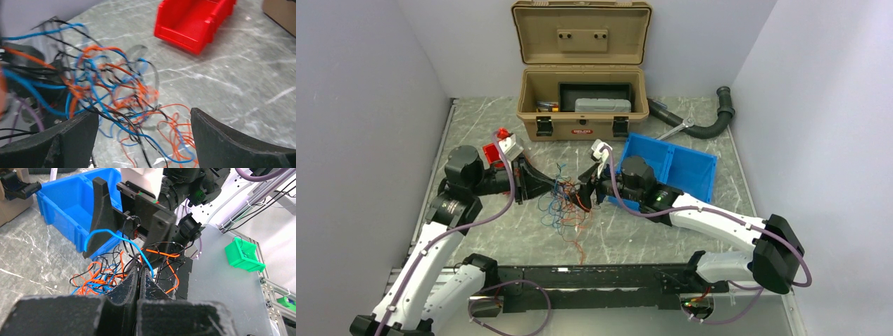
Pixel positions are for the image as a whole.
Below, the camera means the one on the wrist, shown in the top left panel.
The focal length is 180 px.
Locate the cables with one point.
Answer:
(122, 89)

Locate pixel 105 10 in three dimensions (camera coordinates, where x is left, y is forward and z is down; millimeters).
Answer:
(129, 564, -224)

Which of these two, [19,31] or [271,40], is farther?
[19,31]

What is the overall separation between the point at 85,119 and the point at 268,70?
36.1 cm

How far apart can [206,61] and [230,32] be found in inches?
3.67

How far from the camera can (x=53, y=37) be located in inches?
22.28

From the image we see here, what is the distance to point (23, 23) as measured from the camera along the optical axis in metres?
0.590

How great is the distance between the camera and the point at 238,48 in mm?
387

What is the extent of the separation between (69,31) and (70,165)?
54.3cm

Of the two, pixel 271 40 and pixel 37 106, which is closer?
pixel 271 40

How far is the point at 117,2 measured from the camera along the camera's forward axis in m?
0.564

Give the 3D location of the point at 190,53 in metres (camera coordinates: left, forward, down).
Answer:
(-0.096, 0.413, -0.069)

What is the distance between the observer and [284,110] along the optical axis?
31.0cm

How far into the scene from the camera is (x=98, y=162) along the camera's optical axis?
1.167ft

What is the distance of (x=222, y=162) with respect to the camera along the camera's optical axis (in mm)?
80

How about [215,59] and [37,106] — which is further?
[37,106]

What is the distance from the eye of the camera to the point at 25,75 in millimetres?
335

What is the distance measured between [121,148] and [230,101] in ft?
0.747
